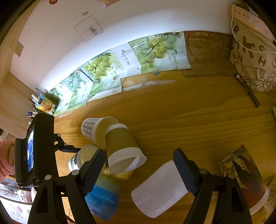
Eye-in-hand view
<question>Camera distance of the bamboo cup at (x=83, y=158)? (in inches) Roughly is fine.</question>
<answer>7</answer>
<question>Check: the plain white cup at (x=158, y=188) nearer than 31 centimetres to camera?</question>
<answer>yep</answer>
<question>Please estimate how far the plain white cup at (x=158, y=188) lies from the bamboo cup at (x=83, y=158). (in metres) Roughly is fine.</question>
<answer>0.15</answer>
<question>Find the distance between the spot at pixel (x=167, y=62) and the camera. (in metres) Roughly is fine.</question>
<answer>0.28</answer>
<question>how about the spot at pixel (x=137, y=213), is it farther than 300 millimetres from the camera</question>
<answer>nope</answer>
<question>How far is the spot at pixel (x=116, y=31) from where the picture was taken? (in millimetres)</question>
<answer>201</answer>
